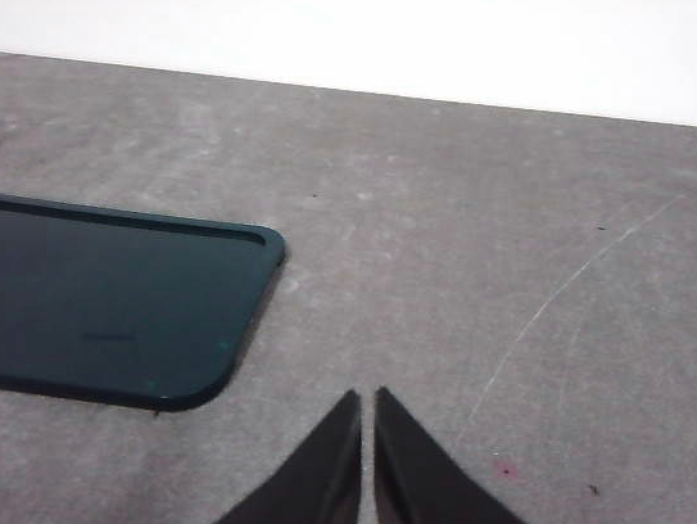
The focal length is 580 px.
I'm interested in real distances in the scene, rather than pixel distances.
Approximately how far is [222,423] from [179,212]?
8.02 inches

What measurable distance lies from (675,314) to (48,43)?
0.734 meters

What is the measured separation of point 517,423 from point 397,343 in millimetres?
76

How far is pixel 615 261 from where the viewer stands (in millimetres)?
404

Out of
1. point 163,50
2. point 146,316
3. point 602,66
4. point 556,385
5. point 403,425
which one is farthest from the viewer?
point 163,50

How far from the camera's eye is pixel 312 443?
0.096 meters

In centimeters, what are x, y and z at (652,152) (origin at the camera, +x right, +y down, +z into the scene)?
(31.1, -11.2, 58.8)

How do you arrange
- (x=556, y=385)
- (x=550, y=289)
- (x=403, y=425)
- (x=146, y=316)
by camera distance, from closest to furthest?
(x=403, y=425)
(x=556, y=385)
(x=146, y=316)
(x=550, y=289)

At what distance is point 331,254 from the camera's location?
38.9 cm

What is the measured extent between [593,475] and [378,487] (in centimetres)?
18.1

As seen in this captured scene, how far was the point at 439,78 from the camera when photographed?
0.671 meters

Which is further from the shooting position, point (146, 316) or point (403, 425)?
point (146, 316)

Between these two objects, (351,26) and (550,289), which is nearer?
(550,289)

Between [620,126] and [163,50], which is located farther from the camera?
[163,50]

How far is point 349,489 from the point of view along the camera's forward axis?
0.325 feet

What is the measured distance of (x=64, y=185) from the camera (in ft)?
1.466

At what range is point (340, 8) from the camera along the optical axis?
64.8cm

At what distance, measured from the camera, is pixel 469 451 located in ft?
0.845

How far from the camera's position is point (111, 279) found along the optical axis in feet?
1.133

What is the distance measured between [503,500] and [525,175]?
0.347 metres

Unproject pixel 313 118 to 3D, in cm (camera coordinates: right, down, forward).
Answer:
(-3.6, -15.0, 60.9)

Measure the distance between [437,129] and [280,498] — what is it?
0.564 metres

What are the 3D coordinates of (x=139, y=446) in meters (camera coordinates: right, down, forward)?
(-0.090, 0.079, 0.251)
